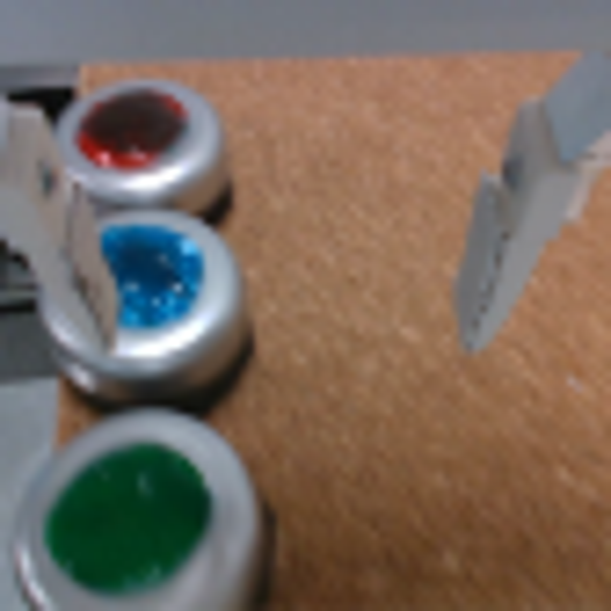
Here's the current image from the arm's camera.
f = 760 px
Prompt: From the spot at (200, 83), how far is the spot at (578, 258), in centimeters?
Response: 19.9

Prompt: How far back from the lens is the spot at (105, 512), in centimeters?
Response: 20.8

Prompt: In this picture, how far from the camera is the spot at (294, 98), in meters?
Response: 0.370

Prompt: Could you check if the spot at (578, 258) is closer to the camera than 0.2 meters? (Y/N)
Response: N

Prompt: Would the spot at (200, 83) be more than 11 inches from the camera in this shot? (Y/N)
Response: Y

